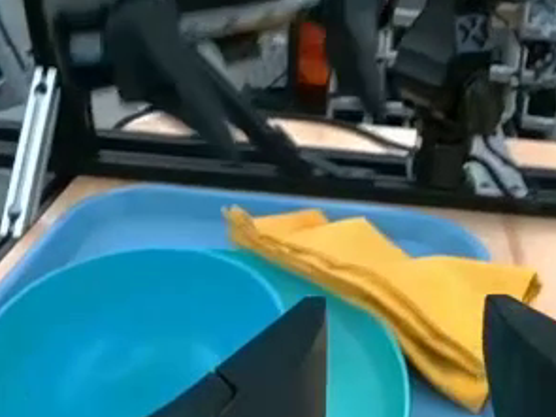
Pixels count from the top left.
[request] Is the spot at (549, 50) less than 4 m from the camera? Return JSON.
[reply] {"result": true}
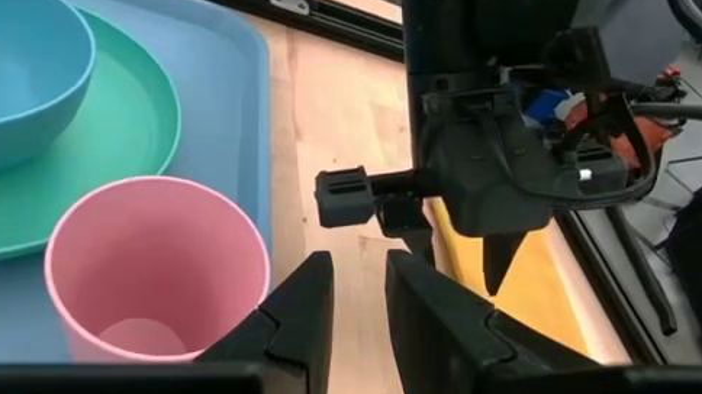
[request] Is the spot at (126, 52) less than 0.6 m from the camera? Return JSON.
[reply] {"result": true}
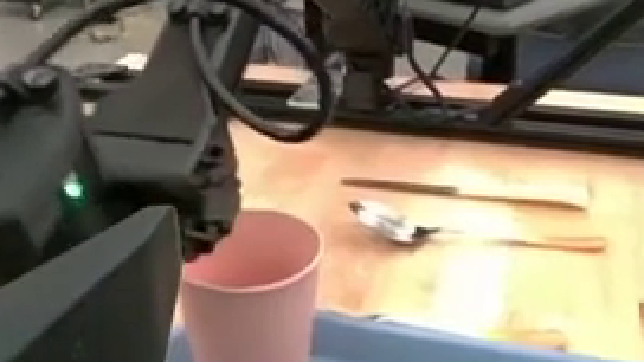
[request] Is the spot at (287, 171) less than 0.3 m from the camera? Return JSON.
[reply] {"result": false}
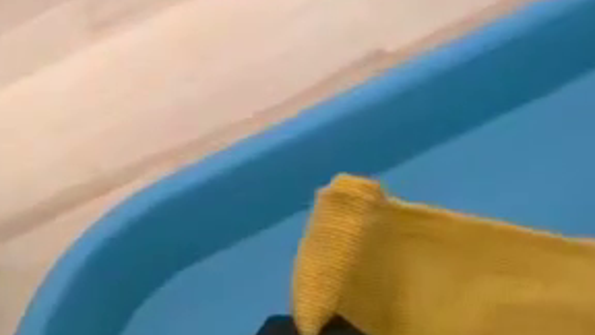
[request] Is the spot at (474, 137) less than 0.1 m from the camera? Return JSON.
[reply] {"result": false}
